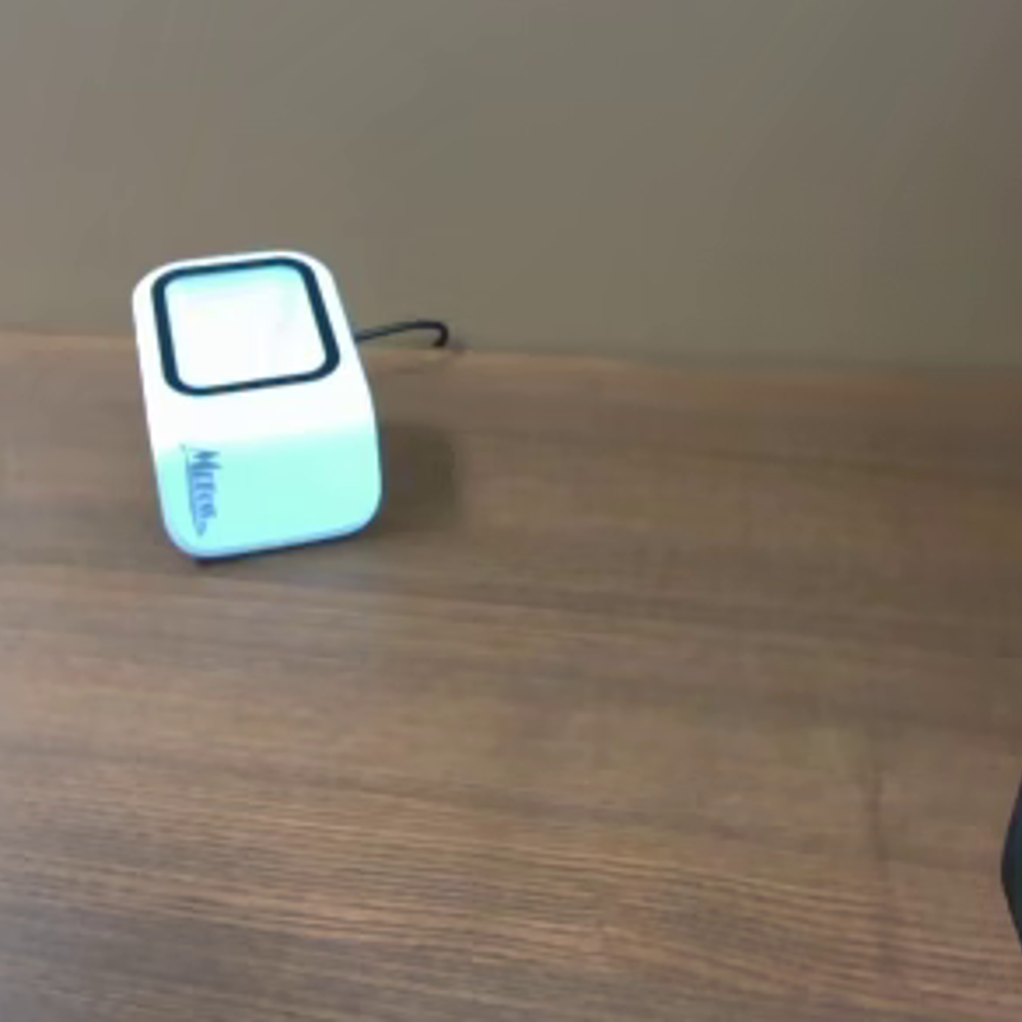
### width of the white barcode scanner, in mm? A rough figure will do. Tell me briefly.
It measures about 86 millimetres.

